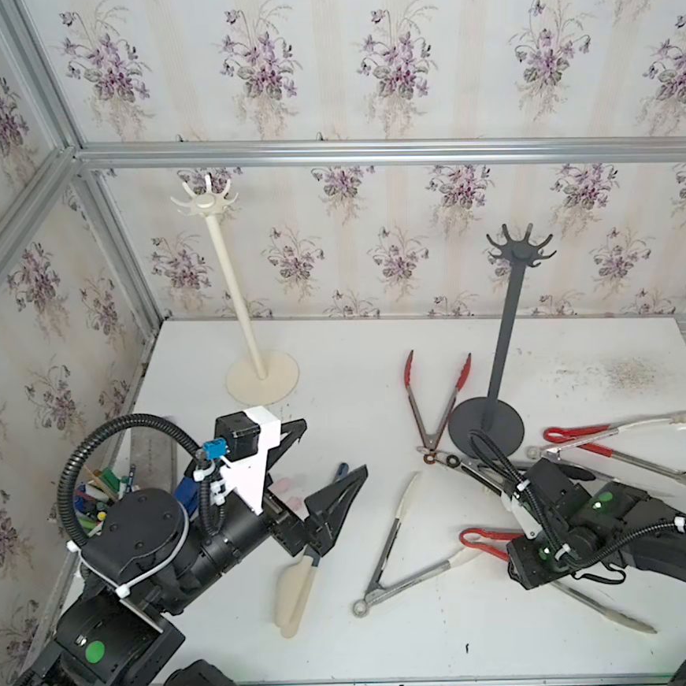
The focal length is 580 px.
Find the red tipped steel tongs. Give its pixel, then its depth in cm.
(430, 439), 102.4 cm
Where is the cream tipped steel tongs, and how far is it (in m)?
(376, 590), 0.851 m
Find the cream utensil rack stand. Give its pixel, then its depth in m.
(259, 380), 1.118 m
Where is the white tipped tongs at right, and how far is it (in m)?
(675, 420), 1.067 m
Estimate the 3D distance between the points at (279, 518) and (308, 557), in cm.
39.7
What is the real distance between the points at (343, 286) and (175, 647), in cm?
84.8
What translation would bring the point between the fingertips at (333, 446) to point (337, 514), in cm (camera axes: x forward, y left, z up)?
-4.1, -0.9, -6.0
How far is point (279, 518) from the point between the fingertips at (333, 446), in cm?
10.9
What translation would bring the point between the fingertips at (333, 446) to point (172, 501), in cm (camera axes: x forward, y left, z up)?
-14.9, 10.3, -2.3
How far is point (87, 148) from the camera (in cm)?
95.9
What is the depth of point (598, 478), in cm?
97.2
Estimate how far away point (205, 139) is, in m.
0.97
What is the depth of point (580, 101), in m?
0.94
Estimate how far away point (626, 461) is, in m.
1.01
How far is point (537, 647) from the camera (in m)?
0.82
